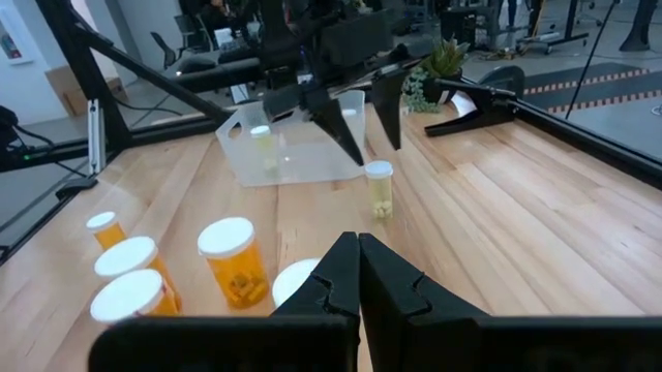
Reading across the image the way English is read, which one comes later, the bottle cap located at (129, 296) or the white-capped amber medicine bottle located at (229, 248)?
The white-capped amber medicine bottle.

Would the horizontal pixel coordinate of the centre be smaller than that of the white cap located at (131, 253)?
No.

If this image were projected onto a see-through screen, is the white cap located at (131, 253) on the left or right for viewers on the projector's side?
Left.

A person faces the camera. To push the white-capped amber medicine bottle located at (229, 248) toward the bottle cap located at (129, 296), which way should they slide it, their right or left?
Right.

